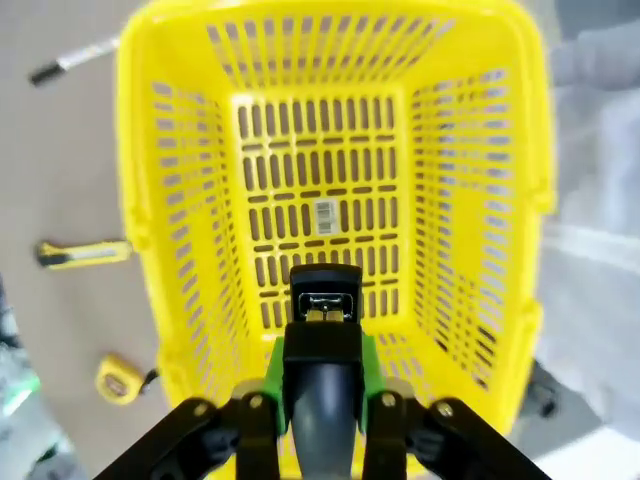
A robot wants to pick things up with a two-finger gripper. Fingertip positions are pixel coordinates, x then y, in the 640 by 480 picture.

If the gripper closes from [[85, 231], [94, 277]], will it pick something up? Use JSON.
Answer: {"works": true}

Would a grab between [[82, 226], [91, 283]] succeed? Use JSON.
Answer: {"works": true}

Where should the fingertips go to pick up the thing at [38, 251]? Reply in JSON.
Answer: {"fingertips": [[79, 226], [84, 283]]}

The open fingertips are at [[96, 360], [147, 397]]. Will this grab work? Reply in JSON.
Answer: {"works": true}

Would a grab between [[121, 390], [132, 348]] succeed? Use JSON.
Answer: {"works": false, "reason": "finger_hits_object"}

